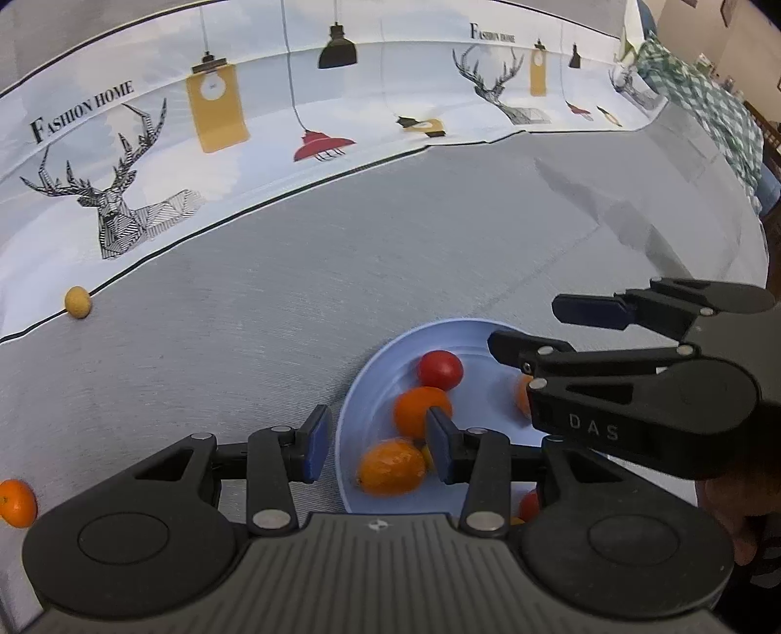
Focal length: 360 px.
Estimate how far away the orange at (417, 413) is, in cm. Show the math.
Actual span ≈ 3.8 cm
Opposite edges: (396, 425), (448, 398)
Span in pixels = √((448 - 396)² + (425 - 398)²) = 59 px
Distance = focal length · actual span / span in pixels = 360 · 3.8 / 59 = 23.2 cm
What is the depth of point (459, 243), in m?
0.339
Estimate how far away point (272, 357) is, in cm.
25.8
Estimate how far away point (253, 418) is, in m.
0.234
